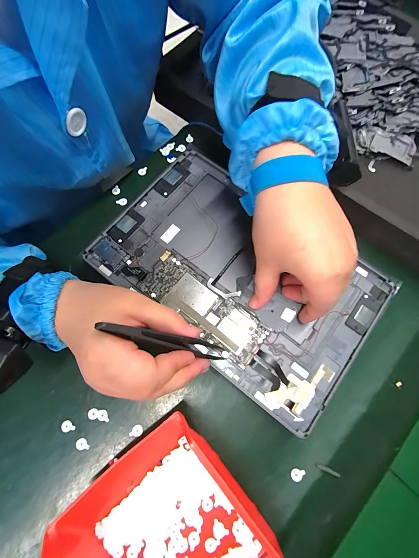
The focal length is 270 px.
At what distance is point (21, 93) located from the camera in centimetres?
17.6

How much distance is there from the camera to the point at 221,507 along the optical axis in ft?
0.722

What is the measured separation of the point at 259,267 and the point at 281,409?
12.0 centimetres

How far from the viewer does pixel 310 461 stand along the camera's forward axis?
235 mm

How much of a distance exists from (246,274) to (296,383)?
10.6 cm

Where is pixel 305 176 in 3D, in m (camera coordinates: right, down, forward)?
(0.068, -0.072, 0.190)

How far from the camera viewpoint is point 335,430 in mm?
242

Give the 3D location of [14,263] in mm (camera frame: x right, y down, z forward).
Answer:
(-165, -13, 227)

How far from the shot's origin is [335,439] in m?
0.240

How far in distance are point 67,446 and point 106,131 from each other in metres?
0.275

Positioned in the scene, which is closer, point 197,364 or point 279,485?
point 197,364

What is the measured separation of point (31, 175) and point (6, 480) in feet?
0.859

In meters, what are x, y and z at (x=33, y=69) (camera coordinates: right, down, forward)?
(-0.105, -0.125, 0.160)

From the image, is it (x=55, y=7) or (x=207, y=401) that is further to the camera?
(x=207, y=401)

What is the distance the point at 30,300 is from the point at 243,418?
20.5cm

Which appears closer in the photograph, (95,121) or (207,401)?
(95,121)

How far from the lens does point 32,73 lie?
160mm

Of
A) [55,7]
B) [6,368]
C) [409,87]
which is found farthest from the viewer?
[409,87]

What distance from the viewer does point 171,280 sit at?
25.7 cm

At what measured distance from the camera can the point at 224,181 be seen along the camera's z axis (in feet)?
0.960

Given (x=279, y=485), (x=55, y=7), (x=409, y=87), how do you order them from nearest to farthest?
1. (x=55, y=7)
2. (x=279, y=485)
3. (x=409, y=87)

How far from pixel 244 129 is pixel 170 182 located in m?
0.113

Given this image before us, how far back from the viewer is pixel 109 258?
0.857 feet
